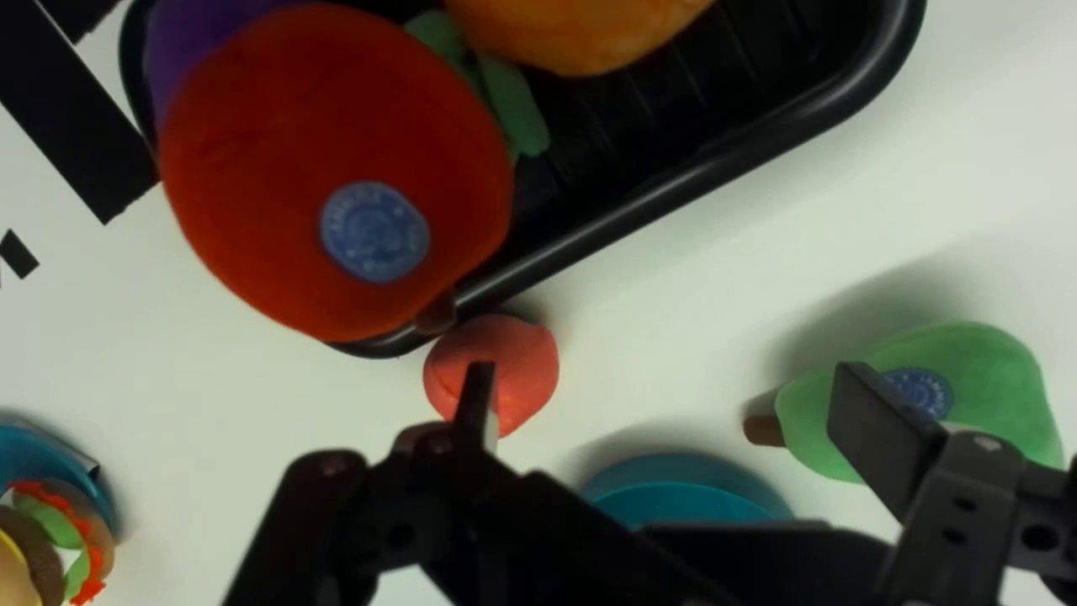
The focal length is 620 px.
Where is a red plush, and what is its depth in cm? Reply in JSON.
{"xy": [323, 106], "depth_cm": 12.4}
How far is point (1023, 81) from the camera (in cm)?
19.2
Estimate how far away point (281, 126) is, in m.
0.124
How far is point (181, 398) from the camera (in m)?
0.320
